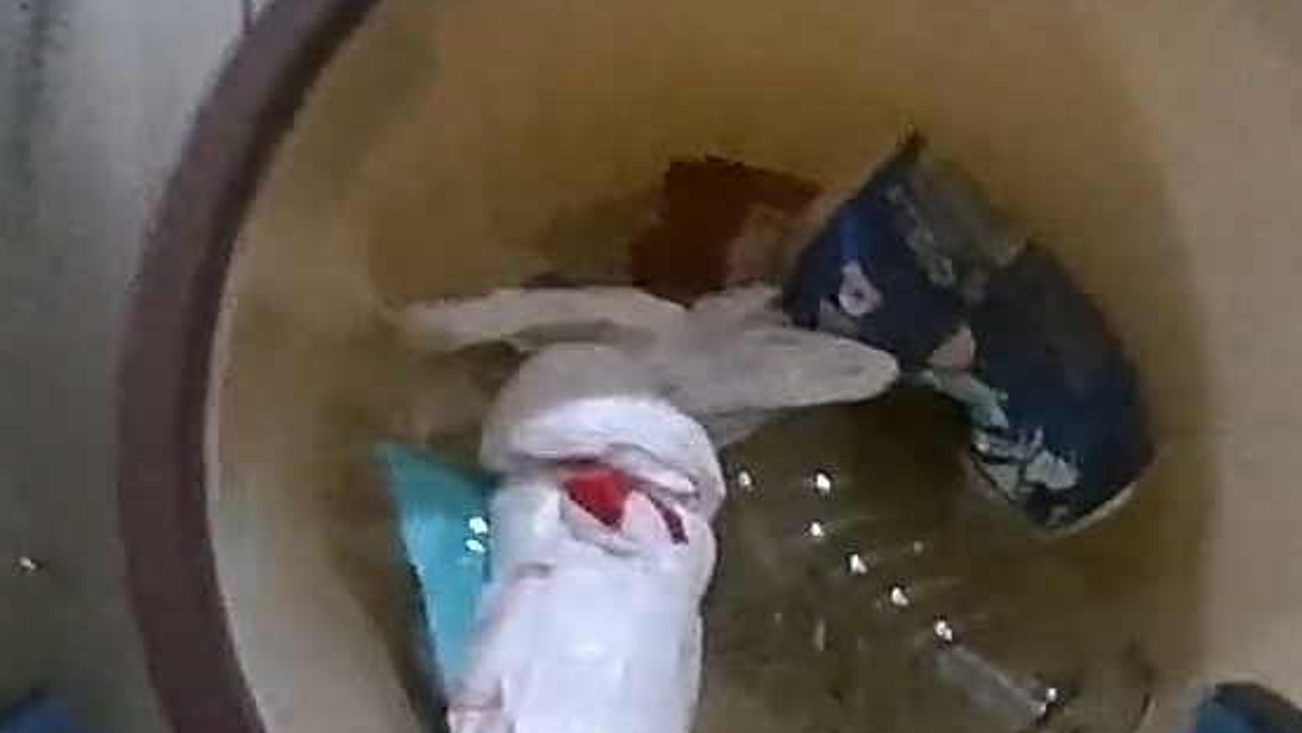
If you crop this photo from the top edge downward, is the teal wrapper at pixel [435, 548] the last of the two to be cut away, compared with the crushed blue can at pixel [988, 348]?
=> yes
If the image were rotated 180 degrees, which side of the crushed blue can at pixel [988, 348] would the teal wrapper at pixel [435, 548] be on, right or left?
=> right
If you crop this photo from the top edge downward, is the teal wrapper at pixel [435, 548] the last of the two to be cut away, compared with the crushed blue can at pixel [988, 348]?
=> yes
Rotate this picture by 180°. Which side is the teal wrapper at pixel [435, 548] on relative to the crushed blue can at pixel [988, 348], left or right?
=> right
